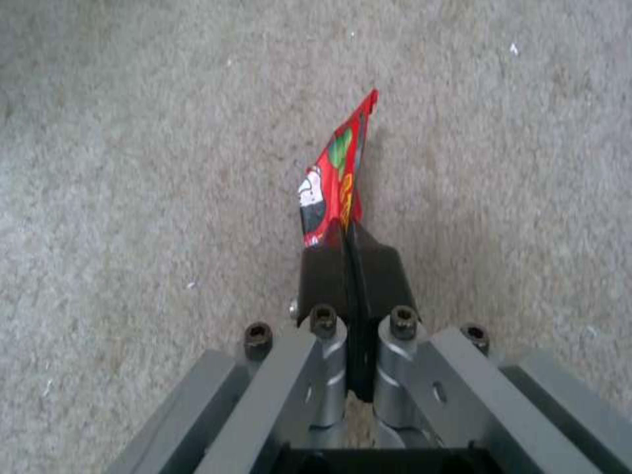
Which is at a greater distance from the camera, the small red-and-white foil snack packet at pixel [336, 178] or pixel [82, 164]?
Pixel [82, 164]
For pixel [385, 348] and pixel [149, 430], which is farther from the camera?
Pixel [385, 348]
Camera-to-pixel [358, 27] range?
16.3 cm
depth from camera for pixel [623, 87]
15.3 cm
